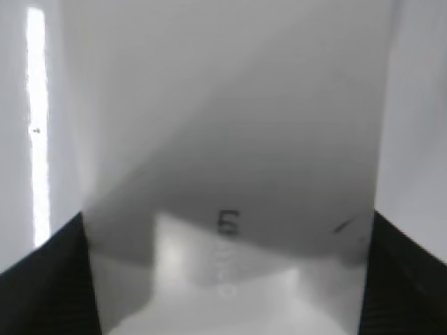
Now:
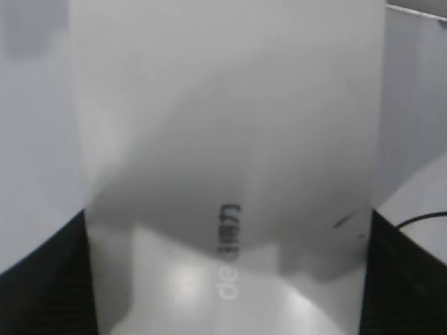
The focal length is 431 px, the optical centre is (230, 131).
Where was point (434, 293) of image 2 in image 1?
on the gripper
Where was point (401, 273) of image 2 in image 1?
on the gripper
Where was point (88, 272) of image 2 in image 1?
on the gripper
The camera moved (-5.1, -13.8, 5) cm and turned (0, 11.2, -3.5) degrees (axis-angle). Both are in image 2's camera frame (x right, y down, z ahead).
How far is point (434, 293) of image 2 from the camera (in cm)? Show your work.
Same point in image 1: it moves with the camera, so can't triangulate
Depth ≈ 7.2 cm
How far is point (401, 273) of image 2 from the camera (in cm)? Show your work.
Same point in image 1: it moves with the camera, so can't triangulate
Depth ≈ 7.9 cm
